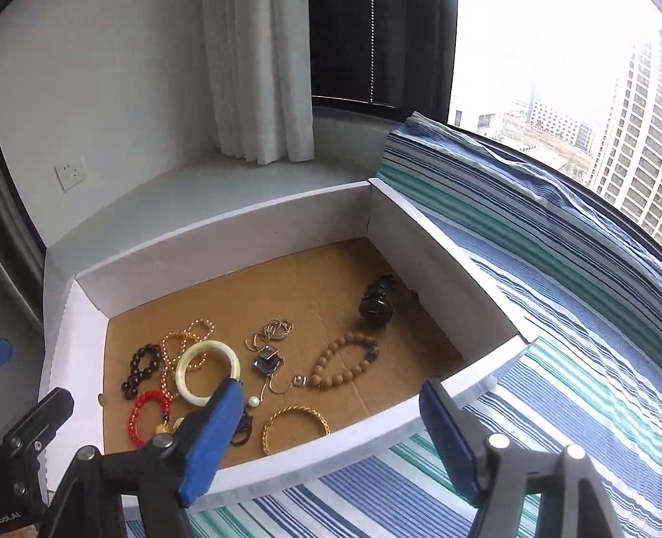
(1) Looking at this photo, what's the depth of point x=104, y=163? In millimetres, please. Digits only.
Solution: 619
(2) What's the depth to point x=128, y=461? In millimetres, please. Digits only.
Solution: 55
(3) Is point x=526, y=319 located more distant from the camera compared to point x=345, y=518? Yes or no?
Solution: yes
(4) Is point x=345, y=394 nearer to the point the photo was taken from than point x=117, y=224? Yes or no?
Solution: yes
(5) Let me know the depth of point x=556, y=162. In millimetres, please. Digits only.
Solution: 463
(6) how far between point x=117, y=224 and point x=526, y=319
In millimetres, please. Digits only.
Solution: 874
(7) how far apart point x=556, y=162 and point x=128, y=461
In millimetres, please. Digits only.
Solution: 748
